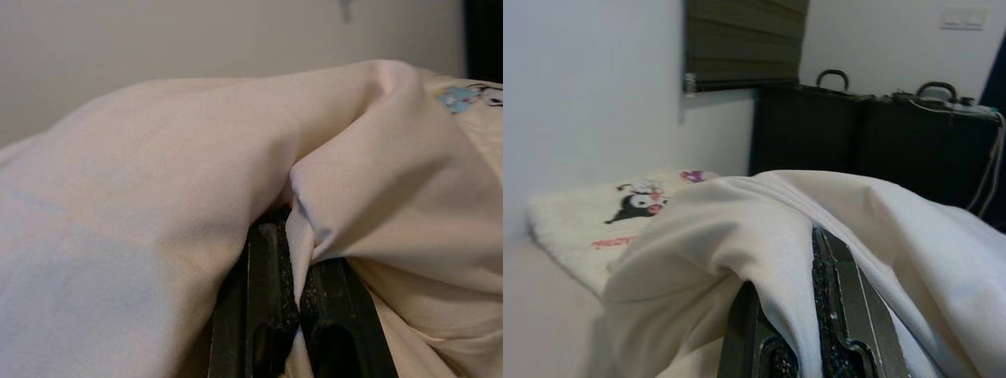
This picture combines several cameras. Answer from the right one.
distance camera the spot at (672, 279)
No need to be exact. ~12 cm.
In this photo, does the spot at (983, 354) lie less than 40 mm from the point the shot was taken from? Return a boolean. False
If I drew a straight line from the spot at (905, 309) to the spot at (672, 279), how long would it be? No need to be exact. ~8 cm.
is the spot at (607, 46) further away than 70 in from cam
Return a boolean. False
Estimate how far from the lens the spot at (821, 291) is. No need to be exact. ~7 cm.
